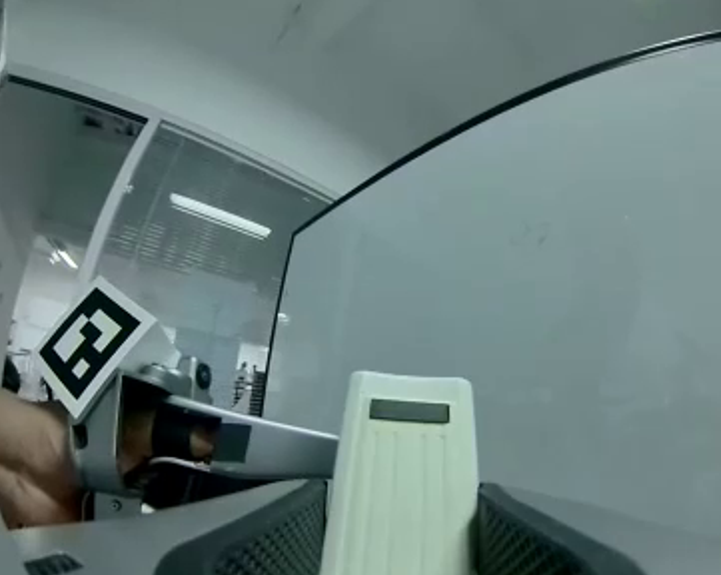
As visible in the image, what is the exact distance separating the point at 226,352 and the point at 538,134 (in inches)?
59.25

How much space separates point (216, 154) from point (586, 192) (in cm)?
176.0

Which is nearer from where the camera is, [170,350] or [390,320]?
[170,350]

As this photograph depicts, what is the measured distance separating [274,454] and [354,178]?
2174mm

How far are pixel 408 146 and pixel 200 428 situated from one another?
2764mm

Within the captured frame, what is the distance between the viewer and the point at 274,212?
1.736 m

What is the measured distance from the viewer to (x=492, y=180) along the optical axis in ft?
1.369

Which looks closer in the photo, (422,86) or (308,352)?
(308,352)

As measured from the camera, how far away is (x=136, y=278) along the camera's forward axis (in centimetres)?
127.7

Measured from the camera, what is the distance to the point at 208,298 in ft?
4.761

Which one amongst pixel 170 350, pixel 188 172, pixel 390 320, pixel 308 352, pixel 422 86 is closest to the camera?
pixel 170 350

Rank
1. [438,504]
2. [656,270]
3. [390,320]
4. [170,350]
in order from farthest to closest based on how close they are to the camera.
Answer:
1. [390,320]
2. [656,270]
3. [170,350]
4. [438,504]

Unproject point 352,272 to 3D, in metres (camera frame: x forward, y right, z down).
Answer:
(0.636, -0.017, -0.031)

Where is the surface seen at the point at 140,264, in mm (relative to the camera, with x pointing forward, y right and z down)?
(1297, -1013, -135)

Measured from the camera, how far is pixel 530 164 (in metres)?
0.373

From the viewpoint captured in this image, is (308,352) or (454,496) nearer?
(454,496)

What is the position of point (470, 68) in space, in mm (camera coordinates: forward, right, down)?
(2148, 806, -1805)

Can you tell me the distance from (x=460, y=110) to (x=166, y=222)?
2567 mm

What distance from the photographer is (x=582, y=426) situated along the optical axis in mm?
221

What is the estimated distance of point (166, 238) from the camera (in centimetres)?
138.5

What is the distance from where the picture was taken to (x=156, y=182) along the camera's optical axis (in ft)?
4.555

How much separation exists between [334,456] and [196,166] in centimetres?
176.2

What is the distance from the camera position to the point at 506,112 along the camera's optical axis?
0.438 metres
